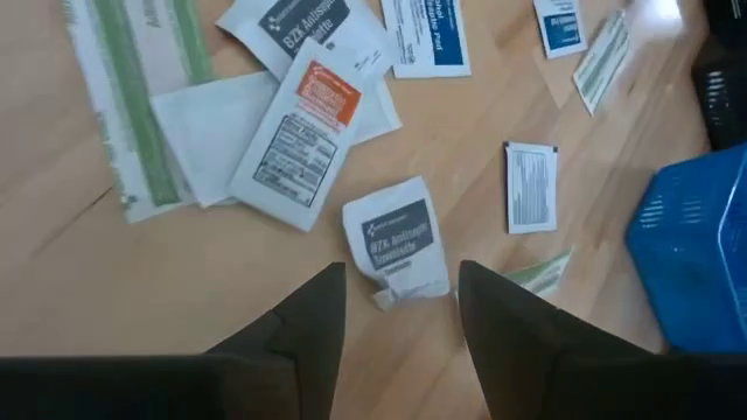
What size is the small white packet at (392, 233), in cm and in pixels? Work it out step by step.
Actual span ≈ 4.7 cm
Edge pixels: (381, 189), (410, 297)
Span in the image = √((410 - 381)² + (297 - 189)²) = 112 px
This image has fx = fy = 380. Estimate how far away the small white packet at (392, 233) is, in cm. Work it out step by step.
Distance = focal length × actual span / span in the image = 380 × 4.7 / 112 = 15.9 cm
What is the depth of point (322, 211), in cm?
14.0
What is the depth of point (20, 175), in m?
0.093
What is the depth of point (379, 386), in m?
0.153
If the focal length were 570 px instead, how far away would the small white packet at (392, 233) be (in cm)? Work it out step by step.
Distance = focal length × actual span / span in the image = 570 × 4.7 / 112 = 23.9 cm
